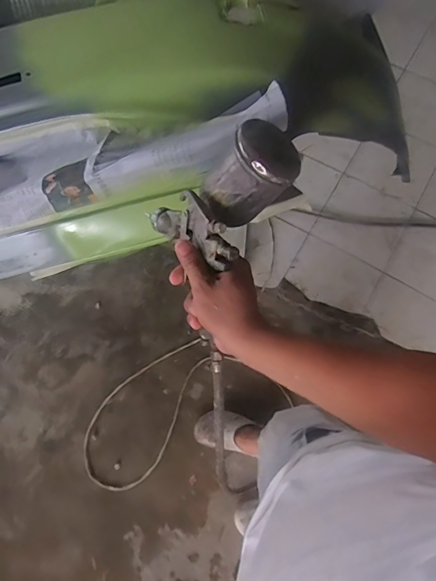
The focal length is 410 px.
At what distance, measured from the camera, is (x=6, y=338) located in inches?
57.13

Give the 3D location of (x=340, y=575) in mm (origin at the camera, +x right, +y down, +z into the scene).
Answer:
(85, 198, 283)

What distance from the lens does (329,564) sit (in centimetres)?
29.6

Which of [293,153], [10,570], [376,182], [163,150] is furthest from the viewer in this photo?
[376,182]

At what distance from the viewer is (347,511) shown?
347 mm

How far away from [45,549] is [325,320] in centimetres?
116.4

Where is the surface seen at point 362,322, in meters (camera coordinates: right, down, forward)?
(0.505, 0.112, 1.421)

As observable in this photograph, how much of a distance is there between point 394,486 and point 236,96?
567 millimetres

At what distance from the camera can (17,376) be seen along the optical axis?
1.404 meters

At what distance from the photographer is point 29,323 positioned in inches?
57.58

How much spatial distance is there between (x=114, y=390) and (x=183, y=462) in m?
0.332

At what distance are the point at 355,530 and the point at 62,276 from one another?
1367mm

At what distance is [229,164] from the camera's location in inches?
16.22

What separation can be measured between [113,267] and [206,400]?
0.551m

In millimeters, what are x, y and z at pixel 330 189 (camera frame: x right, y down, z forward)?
(474, -427, 1719)

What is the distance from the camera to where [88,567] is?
48.11 inches

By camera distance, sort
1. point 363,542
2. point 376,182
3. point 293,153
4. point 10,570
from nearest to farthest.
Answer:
1. point 363,542
2. point 293,153
3. point 10,570
4. point 376,182

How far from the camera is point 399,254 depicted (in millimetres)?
1530

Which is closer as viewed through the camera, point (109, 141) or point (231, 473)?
point (109, 141)

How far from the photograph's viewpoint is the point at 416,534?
0.909 feet

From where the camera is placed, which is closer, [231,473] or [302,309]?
[231,473]

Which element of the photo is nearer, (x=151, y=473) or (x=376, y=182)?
(x=151, y=473)

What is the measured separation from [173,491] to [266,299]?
28.40 inches
